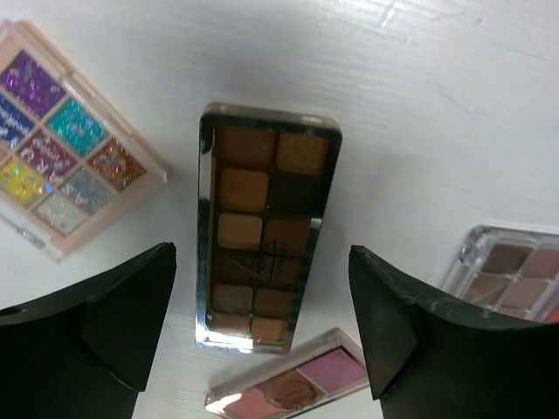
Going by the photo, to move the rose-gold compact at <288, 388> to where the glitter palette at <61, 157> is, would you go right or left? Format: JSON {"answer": "left"}
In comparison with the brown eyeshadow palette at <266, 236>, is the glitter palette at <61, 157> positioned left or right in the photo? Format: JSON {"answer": "left"}
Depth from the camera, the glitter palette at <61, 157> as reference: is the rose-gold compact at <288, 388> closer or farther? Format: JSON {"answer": "farther"}
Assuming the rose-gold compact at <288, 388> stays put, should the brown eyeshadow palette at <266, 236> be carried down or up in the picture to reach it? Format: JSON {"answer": "down"}
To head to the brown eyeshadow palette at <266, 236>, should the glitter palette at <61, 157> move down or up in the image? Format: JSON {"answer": "down"}
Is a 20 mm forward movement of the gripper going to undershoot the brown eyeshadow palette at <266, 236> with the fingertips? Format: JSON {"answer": false}
